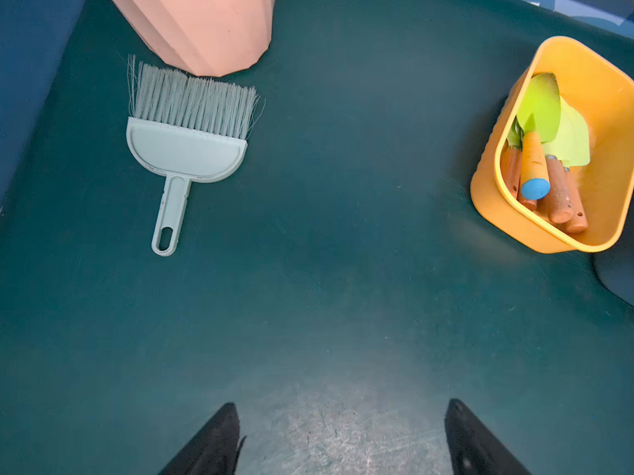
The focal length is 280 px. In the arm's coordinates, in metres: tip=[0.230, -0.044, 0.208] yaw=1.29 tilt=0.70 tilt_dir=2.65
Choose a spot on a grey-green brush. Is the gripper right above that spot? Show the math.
Grey-green brush: pixel (185, 152)
Spot straight below the gripper: (309, 336)
Error right in the picture ~ -0.134 m
Error up in the picture ~ 0.178 m
Picture right, in the arm's axes = (cos(yaw), sin(yaw)) = (cos(1.29), sin(1.29)) = (0.277, 0.961)
Picture up, in the arm's axes = (-sin(yaw), cos(yaw)) = (-0.961, 0.277)
Move = error right * picture right + error up * picture up = -0.134 * (0.277, 0.961) + 0.178 * (-0.961, 0.277) = (-0.208, -0.079) m
New position = tip + move = (0.230, -0.044) + (-0.208, -0.079) = (0.022, -0.123) m
Distance to move = sqrt((-0.208)**2 + (-0.079)**2) = 0.222 m
Lined up (within 0.02 m)? 0.222 >= 0.02, so no
